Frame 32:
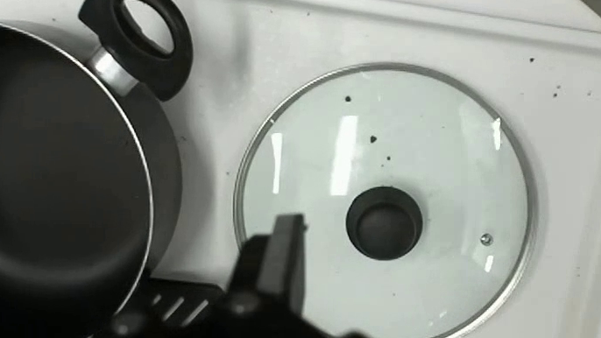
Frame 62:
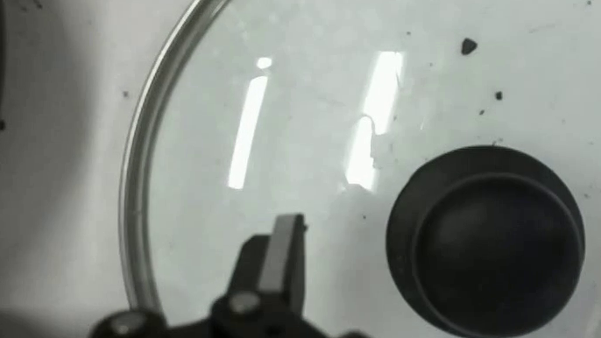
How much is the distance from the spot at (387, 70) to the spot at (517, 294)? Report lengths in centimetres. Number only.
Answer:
9.3
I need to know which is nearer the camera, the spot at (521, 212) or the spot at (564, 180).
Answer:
spot at (521, 212)
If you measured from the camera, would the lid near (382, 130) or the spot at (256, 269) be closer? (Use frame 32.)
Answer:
spot at (256, 269)
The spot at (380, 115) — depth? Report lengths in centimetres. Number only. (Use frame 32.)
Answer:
51.7
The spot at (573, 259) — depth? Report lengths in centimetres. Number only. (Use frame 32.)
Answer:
51.1
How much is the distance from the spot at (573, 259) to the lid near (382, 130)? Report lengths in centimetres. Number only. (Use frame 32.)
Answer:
19.0
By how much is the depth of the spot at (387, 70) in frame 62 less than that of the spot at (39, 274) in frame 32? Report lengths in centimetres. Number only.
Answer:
36.0
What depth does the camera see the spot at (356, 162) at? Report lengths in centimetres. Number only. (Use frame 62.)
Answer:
23.1
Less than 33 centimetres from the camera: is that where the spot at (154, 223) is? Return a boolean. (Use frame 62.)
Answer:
true
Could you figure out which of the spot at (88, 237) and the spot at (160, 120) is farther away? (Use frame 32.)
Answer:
spot at (88, 237)
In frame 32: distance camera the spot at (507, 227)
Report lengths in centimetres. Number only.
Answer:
51.5
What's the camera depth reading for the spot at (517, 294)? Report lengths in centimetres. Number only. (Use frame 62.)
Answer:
17.1
